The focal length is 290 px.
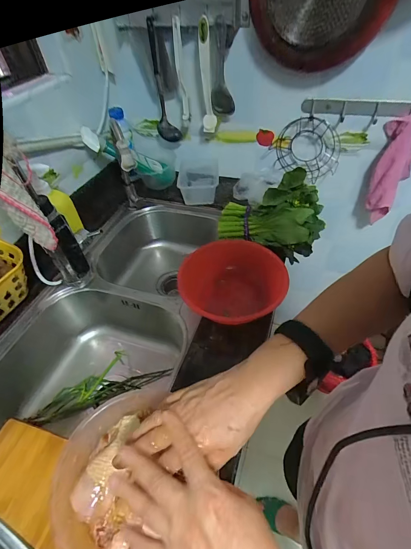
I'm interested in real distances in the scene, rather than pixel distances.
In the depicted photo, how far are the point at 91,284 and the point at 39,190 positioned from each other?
0.24 meters

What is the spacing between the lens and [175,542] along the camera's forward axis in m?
0.23

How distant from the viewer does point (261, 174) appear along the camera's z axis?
91.3 cm

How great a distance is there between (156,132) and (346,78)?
0.57 m

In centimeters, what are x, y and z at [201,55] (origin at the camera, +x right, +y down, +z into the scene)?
(-1.1, -54.6, 71.9)

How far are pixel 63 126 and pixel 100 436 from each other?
2.683 ft

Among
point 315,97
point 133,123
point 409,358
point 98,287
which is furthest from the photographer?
point 133,123

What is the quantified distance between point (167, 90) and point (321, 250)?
2.512 feet

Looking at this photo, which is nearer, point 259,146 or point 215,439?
point 215,439

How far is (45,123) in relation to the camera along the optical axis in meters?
0.79

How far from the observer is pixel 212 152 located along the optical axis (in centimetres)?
100.4

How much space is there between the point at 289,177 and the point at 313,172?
354 mm

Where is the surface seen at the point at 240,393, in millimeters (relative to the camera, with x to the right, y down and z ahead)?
(35, 120, 292)

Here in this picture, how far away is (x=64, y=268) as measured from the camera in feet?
2.14

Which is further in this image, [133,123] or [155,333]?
[133,123]

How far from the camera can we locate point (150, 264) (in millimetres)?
1025

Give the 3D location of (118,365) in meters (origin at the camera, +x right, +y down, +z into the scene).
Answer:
(-0.222, 0.233, 0.736)

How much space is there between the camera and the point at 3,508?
0.37 m

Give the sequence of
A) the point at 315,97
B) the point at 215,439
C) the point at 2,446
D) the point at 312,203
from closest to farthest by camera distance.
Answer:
the point at 215,439 → the point at 2,446 → the point at 312,203 → the point at 315,97

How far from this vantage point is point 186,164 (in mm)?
1047

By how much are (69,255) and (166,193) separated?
406 millimetres

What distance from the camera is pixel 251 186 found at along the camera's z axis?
84.6 centimetres
